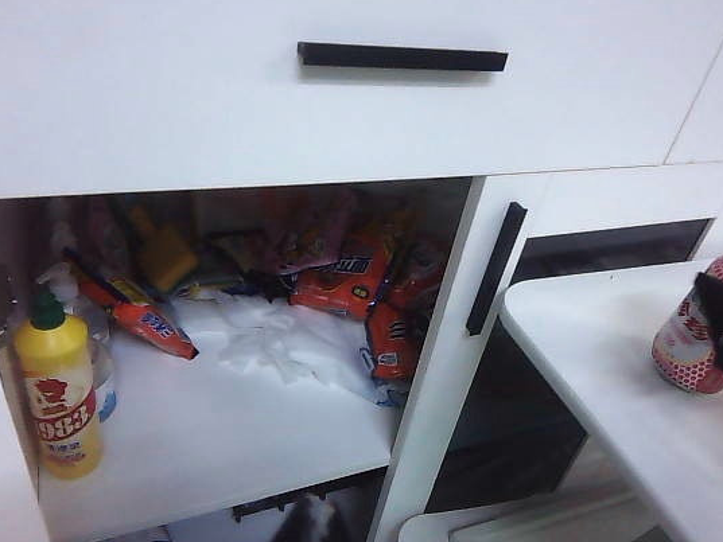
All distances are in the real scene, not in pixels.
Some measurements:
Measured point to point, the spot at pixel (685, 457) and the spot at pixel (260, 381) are 52 cm apart.
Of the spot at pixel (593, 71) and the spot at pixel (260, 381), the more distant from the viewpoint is the spot at pixel (260, 381).
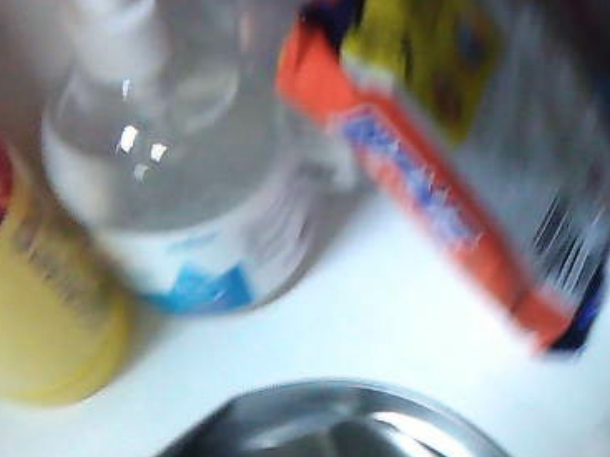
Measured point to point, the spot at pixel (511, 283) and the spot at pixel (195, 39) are 13 cm apart.
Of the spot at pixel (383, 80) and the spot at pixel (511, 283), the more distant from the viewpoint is the spot at pixel (511, 283).
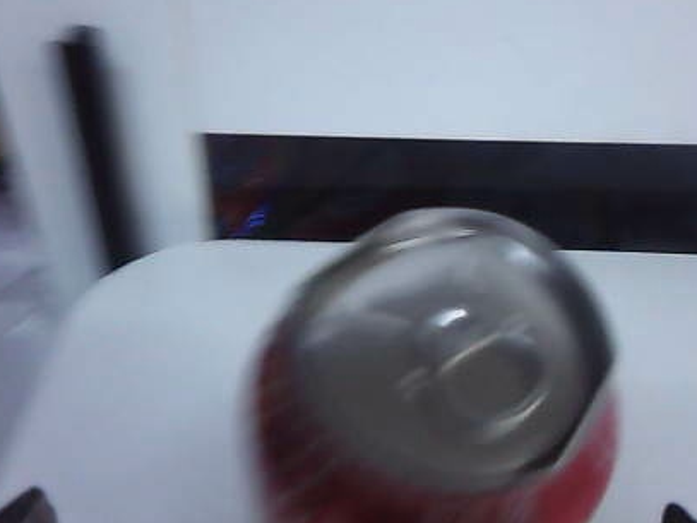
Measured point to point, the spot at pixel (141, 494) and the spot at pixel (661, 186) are 22 cm apart.
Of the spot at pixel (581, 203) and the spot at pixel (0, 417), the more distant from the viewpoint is the spot at pixel (0, 417).
